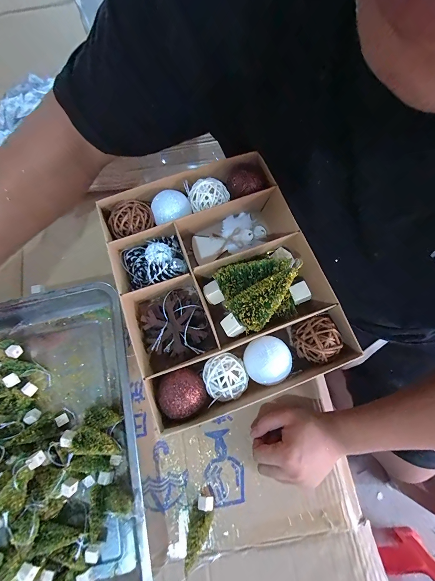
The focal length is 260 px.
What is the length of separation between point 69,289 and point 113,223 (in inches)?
9.33

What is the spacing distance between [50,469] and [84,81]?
1.556 feet

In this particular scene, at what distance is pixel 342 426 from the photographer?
0.343 meters

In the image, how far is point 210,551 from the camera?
14.11 inches

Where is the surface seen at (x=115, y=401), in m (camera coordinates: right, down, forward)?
(-0.163, 0.177, 0.418)

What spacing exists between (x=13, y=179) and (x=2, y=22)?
2.402 feet

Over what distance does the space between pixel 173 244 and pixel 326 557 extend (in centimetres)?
46.1

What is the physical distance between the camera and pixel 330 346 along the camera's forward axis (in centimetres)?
20.3

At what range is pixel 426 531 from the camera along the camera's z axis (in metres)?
0.950

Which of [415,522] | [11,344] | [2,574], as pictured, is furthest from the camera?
[415,522]

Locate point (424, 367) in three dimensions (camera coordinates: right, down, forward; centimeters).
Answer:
(34.1, 12.8, 43.3)

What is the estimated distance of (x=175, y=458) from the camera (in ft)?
1.314

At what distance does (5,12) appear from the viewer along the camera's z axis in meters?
0.648

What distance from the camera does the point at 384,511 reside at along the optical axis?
1011 millimetres

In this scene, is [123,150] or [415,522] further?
[415,522]

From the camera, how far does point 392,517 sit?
99.7 centimetres

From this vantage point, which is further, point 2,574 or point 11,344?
point 11,344

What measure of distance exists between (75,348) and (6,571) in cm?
27.1

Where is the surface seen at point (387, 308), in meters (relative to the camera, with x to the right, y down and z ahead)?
(0.207, 0.021, 0.319)

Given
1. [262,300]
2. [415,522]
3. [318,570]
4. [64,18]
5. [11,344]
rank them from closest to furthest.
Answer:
1. [262,300]
2. [318,570]
3. [11,344]
4. [64,18]
5. [415,522]

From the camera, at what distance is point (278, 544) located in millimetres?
366

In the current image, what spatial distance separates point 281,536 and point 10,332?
523 millimetres

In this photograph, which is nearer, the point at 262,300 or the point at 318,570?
the point at 262,300
